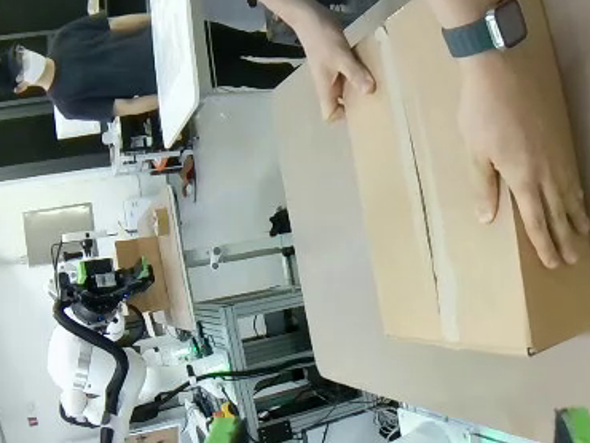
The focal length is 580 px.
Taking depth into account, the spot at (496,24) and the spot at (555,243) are 18.5cm apart.
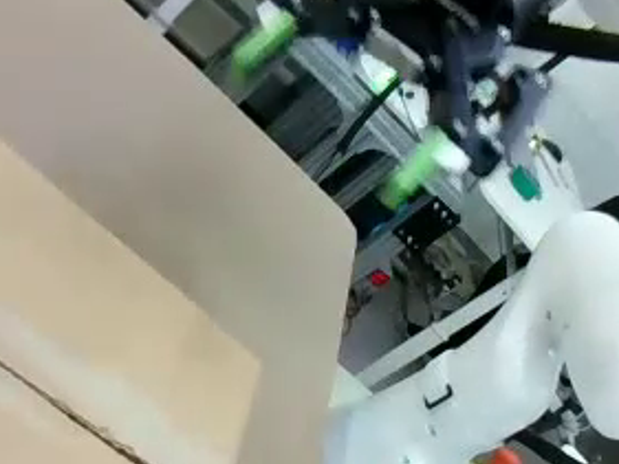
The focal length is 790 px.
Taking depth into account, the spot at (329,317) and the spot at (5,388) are 49.7cm apart.
